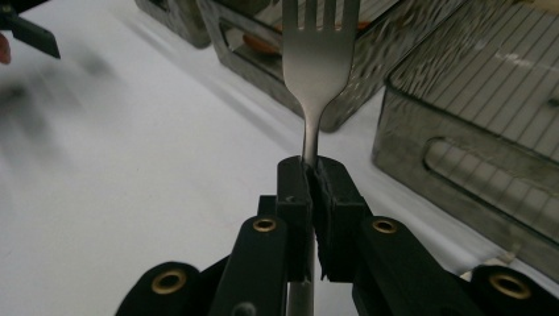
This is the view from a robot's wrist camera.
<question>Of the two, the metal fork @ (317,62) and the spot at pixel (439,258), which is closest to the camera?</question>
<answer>metal fork @ (317,62)</answer>
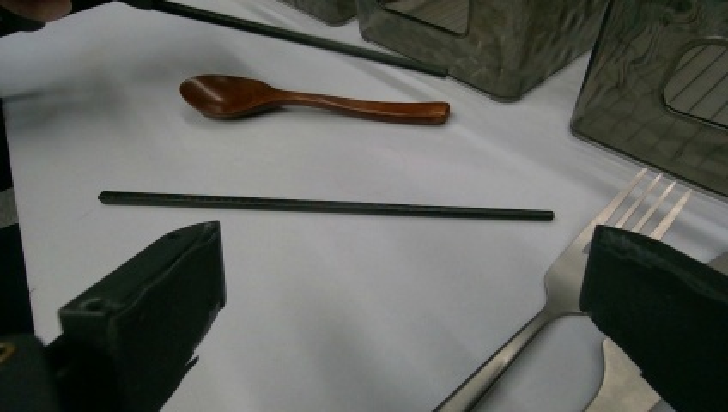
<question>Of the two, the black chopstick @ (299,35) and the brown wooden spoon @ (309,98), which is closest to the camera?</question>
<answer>brown wooden spoon</answer>
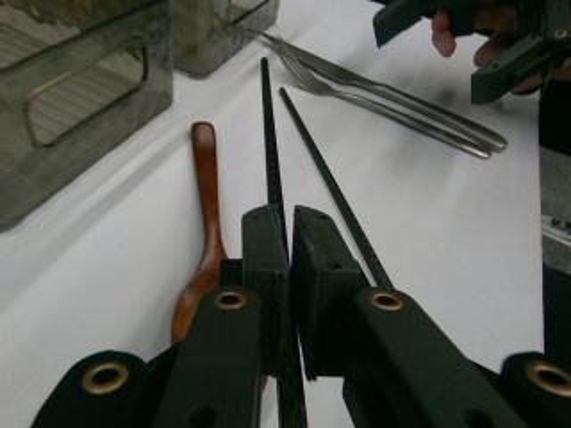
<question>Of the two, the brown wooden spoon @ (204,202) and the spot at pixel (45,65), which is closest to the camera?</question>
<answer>spot at pixel (45,65)</answer>
